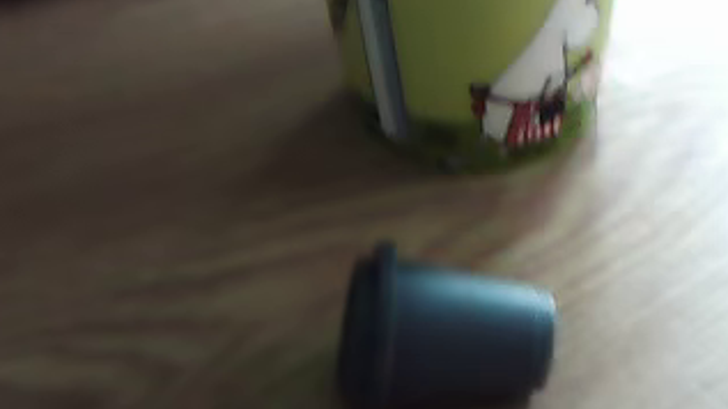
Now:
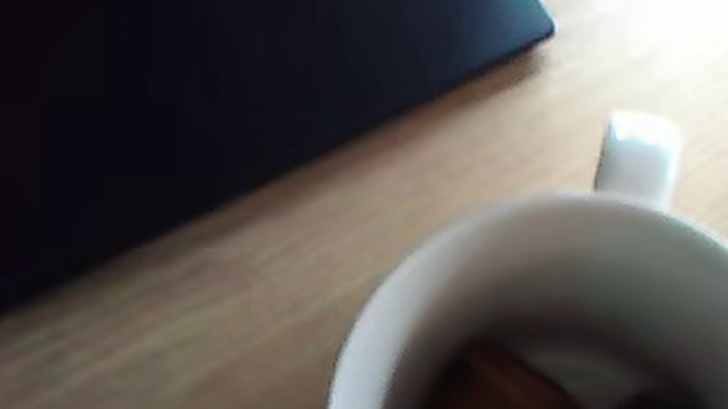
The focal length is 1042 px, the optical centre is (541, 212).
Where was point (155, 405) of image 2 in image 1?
[183, 34]
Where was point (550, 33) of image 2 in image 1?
out of view
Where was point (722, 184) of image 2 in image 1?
out of view
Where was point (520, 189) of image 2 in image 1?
out of view
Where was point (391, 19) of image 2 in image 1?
out of view
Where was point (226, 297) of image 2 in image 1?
out of view
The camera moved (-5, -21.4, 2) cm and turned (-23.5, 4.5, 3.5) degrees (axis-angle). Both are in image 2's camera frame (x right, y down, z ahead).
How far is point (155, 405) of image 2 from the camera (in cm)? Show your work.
Same point in image 1: (183, 34)
Lens distortion: small
Corrected for the turn = (183, 34) rotated by (23.5, -4.5, -3.5) degrees = (-13, -454)
Disparity in y = -454 - 405 = -859 px
Pixels from centre = -454 - 212 = -666 px
Depth = (focal length × move down - pixels from centre × move ahead) / disparity = (1042 × (-21.4) - (-666) × 2) / (-859) = (-22298.8 - (-1332)) / (-859) = -20966.8 / (-859) = 24.4 cm
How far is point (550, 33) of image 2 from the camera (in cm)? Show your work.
Same point in image 1: out of view, so can't triangulate
Depth by eye ≈ 27.6 cm
